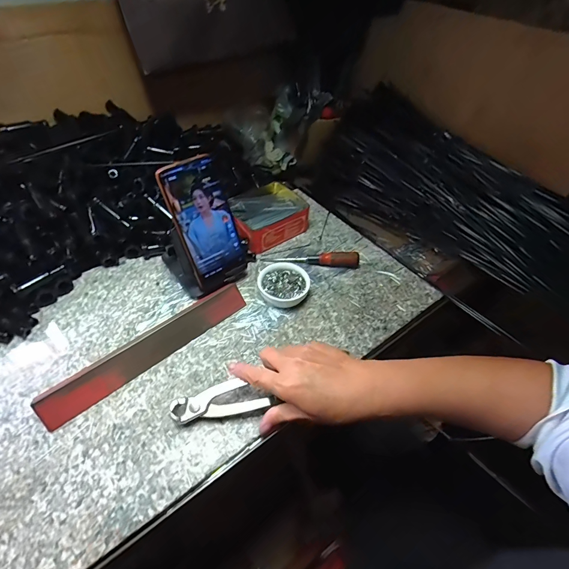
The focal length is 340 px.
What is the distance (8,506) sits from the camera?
1.027 ft

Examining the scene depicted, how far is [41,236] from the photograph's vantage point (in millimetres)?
470

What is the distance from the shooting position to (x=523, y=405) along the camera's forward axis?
0.309 metres

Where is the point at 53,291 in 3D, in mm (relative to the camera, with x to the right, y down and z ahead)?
(-319, 10, 470)

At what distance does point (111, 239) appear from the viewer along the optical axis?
1.684 ft

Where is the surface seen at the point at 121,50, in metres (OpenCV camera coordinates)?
(-0.276, -0.397, 0.575)

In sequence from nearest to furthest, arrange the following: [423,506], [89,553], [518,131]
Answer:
[89,553] → [423,506] → [518,131]

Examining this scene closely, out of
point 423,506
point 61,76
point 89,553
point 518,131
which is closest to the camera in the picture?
point 89,553

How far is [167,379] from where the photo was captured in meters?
0.403

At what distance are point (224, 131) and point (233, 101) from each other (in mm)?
80

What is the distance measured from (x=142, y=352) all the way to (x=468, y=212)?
0.550m

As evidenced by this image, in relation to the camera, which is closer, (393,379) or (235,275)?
(393,379)

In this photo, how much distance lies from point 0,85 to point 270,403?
620mm

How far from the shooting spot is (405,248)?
2.029 ft

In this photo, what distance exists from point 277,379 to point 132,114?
23.42 inches

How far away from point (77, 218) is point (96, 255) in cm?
5.8

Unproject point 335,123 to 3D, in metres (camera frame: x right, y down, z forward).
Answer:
(0.111, -0.349, 0.735)

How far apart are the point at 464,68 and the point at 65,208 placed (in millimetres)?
844

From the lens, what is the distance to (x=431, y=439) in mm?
440

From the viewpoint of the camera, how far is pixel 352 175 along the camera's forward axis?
0.705 meters

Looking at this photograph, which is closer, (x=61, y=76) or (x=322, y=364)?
(x=322, y=364)

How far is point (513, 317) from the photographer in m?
0.929

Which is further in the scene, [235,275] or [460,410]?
[235,275]
